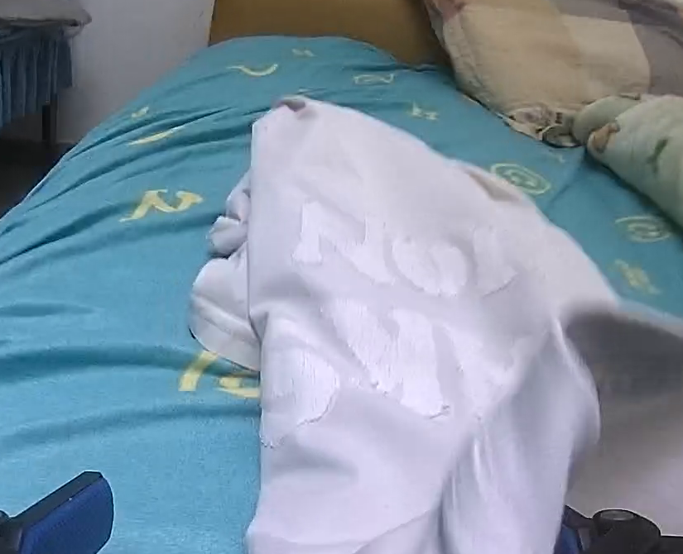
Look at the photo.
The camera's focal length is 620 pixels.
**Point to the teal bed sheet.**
x=33, y=286

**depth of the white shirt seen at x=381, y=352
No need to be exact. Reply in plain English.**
About 0.28 m from the camera.

